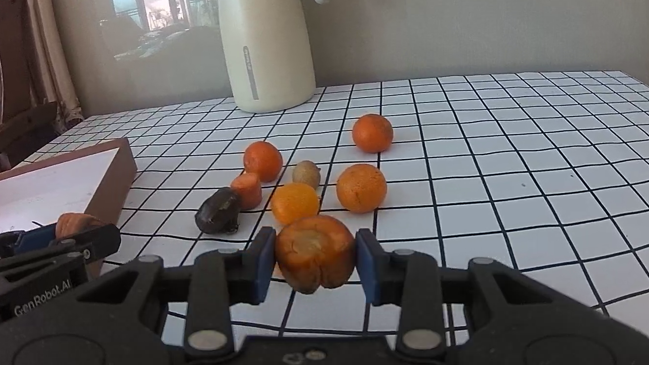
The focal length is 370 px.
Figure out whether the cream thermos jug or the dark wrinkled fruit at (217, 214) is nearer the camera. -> dark wrinkled fruit
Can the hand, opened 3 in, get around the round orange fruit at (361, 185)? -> Yes
